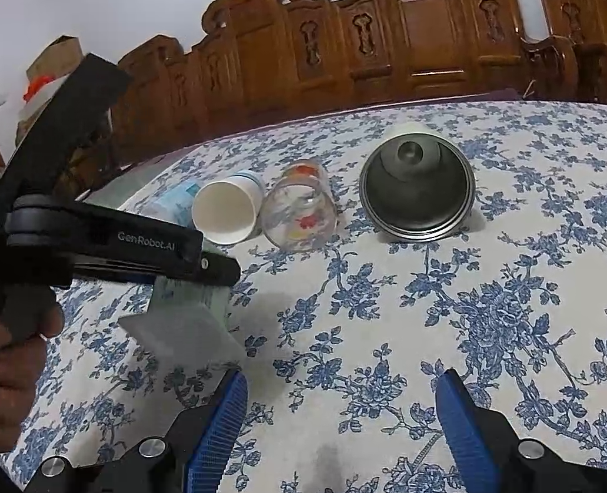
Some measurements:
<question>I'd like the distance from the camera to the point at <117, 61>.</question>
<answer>It's 174.4 cm away.</answer>
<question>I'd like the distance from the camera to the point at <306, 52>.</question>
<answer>It's 133.5 cm away.</answer>
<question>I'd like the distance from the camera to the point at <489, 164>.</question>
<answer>It's 37.8 cm away.</answer>
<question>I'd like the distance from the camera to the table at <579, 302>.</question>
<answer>It's 18.2 cm away.</answer>
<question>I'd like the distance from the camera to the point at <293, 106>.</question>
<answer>It's 143.8 cm away.</answer>
